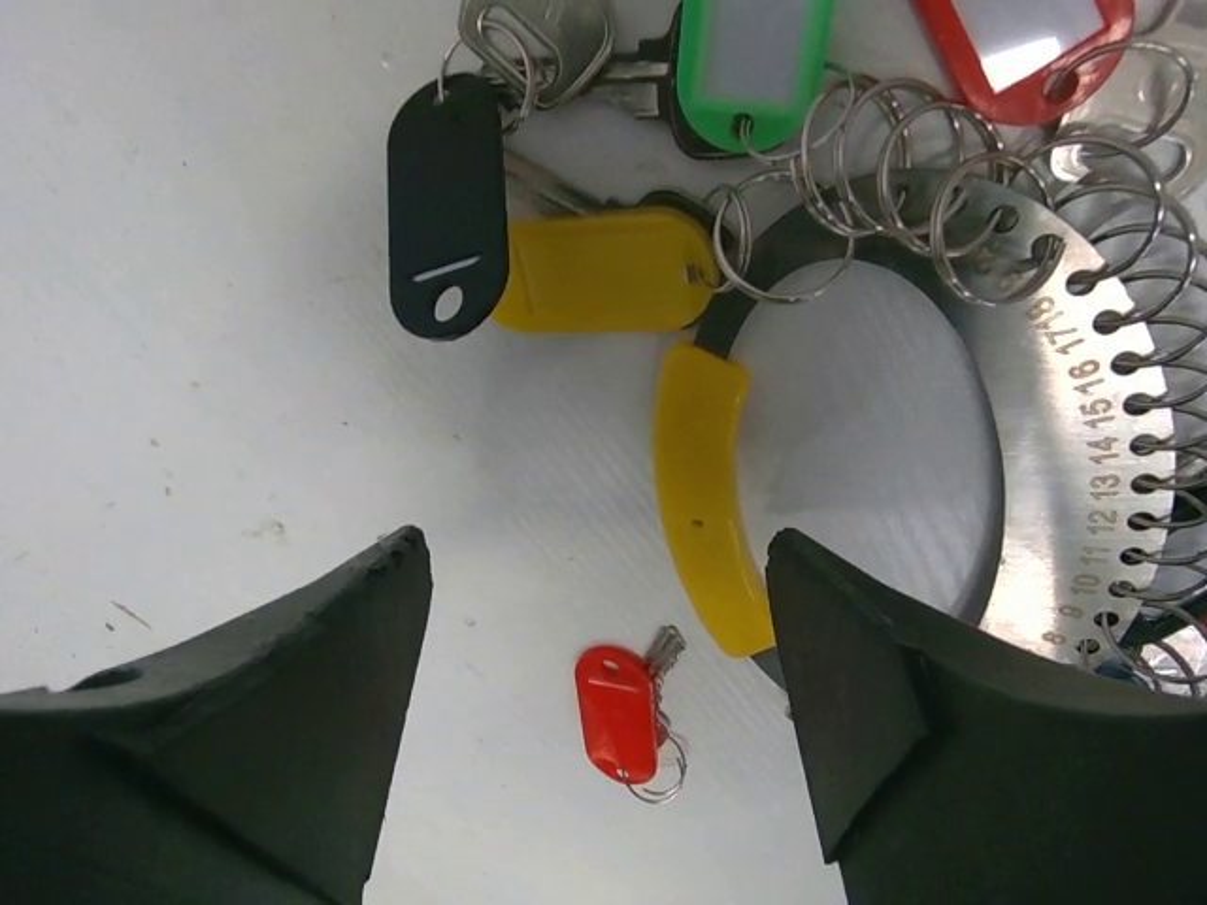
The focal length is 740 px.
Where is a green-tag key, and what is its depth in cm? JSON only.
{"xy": [751, 55], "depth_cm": 11.2}
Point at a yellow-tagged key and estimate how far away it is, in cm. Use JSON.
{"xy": [617, 272], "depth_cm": 13.5}
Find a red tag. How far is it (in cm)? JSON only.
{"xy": [617, 698], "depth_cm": 20.1}
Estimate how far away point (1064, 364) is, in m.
0.126
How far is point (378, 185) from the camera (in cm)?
14.1
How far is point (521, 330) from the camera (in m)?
0.148
